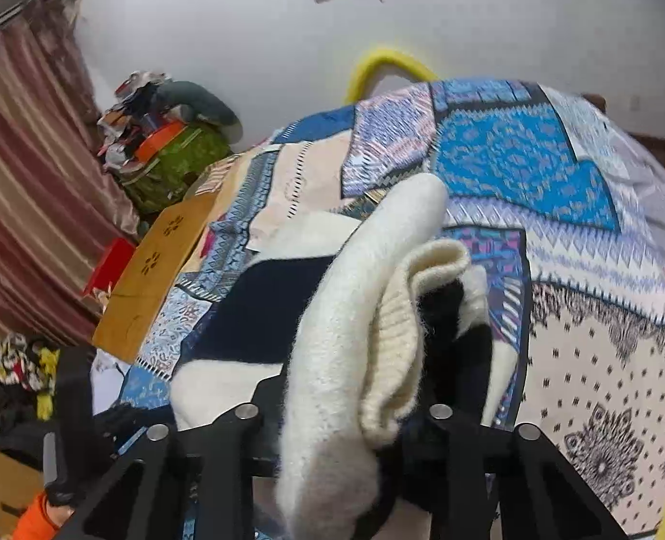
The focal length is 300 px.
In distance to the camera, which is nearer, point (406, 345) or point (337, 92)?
point (406, 345)

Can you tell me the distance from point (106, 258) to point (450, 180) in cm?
112.4

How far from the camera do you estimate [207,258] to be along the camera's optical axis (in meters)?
0.527

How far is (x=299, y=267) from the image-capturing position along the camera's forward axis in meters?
0.231

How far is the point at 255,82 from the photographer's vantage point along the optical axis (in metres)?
1.261

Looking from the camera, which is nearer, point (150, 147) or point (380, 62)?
point (380, 62)

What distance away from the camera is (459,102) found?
437 millimetres

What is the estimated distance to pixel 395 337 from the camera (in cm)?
8.1

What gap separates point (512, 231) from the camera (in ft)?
0.795

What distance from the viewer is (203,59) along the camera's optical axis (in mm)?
1168

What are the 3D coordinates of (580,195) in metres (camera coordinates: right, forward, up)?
(0.305, 0.263, 0.097)

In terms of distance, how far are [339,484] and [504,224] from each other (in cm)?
27.1

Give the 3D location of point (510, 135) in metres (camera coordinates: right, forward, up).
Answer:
(0.275, 0.369, 0.214)

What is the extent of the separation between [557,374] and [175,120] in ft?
5.663

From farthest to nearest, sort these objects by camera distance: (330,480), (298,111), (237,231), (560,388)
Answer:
1. (298,111)
2. (237,231)
3. (560,388)
4. (330,480)

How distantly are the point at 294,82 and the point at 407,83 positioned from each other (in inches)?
20.97

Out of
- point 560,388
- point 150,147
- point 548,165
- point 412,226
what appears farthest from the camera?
point 150,147

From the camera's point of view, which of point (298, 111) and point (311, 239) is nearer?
point (311, 239)

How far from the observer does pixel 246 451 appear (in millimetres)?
66

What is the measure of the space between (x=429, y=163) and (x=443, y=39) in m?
1.016

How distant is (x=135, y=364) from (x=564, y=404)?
543 millimetres

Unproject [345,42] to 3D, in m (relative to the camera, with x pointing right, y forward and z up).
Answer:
(0.048, 1.019, 0.997)

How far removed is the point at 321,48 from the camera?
41.75 inches
